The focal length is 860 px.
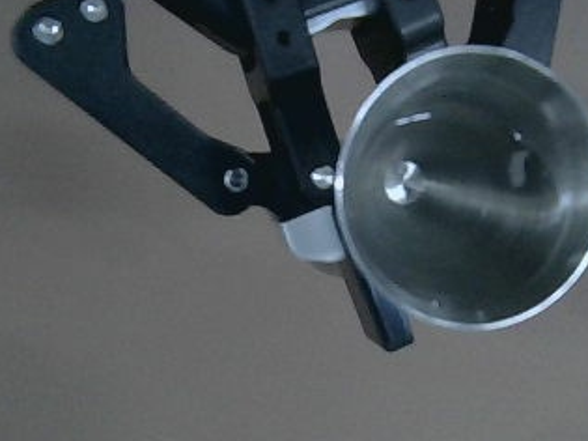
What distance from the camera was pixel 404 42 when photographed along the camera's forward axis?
0.186m

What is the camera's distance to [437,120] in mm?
176

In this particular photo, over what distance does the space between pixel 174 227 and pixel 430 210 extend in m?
0.252

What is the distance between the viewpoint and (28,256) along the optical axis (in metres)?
0.413

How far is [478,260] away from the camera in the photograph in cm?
17.4

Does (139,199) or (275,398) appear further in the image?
(139,199)

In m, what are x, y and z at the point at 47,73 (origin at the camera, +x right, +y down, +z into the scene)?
(-0.047, -0.028, 0.172)

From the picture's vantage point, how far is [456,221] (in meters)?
0.182

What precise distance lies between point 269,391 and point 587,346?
0.156 m

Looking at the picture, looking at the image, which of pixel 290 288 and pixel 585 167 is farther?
pixel 290 288

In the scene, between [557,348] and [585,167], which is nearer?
[585,167]

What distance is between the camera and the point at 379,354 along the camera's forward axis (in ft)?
1.324

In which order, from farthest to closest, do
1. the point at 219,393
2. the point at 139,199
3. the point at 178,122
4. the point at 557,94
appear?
1. the point at 139,199
2. the point at 219,393
3. the point at 178,122
4. the point at 557,94

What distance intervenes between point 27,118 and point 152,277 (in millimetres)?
104

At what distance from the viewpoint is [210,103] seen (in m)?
0.449

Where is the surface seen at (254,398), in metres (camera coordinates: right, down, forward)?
(-0.018, 0.082, 0.393)

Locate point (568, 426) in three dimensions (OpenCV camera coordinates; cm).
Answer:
(13.0, 9.7, 39.4)

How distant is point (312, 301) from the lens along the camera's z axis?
16.21 inches

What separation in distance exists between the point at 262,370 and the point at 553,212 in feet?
0.830

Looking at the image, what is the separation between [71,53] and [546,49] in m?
0.101

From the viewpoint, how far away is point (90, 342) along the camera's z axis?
399 millimetres

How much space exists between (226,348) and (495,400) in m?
0.129

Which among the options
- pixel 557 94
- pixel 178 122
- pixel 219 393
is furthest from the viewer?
pixel 219 393
